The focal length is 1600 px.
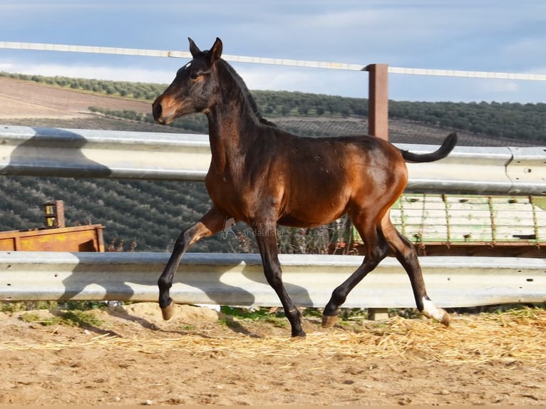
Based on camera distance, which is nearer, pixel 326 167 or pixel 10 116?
pixel 326 167

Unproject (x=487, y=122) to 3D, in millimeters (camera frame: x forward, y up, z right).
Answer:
(32250, 1647, 4337)

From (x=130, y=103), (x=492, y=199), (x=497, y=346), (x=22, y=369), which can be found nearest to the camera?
(x=22, y=369)

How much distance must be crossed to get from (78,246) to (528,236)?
15.0 ft

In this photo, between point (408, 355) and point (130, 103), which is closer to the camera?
point (408, 355)

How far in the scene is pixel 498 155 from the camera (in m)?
13.0

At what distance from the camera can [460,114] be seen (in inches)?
1185

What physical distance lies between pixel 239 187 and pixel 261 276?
1164 millimetres

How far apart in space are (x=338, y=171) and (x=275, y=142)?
509mm

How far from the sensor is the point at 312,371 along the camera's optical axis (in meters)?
9.24

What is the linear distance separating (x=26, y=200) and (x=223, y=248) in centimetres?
368

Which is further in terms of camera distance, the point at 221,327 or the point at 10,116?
the point at 10,116

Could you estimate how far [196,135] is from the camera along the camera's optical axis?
484 inches

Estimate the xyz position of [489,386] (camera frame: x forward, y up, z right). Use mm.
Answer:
(8578, -978, 1161)

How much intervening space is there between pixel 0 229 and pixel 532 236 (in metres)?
7.19

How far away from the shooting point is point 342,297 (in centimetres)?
1157

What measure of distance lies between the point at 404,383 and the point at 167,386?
1.38 m

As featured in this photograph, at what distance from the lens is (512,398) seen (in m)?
8.08

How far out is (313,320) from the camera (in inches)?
488

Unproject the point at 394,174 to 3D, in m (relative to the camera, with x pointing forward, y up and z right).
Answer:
(11.74, 0.22, 0.89)

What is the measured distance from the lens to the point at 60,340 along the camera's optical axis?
10445 millimetres

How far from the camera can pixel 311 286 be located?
1210 centimetres

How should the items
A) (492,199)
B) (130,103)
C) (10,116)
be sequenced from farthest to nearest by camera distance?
(130,103)
(10,116)
(492,199)
